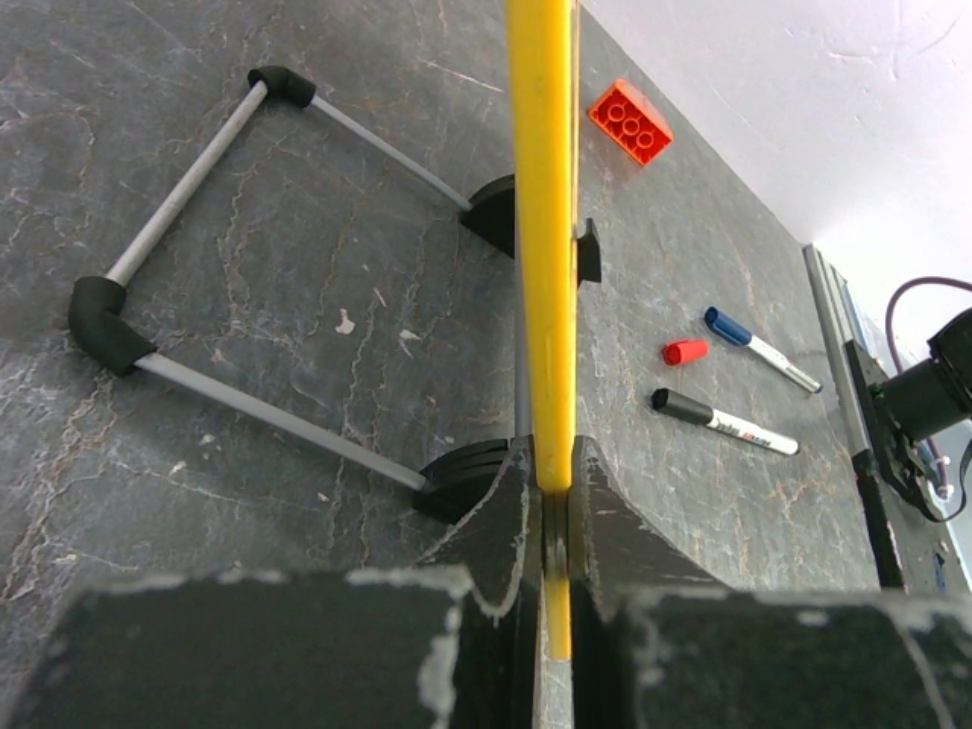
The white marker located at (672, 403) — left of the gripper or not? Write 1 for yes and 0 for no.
0

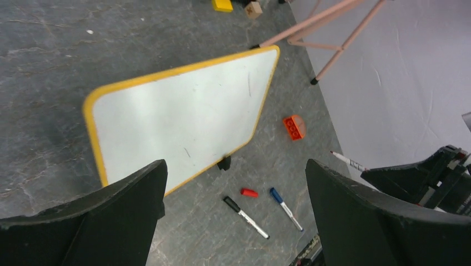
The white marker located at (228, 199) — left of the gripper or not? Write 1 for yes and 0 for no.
1

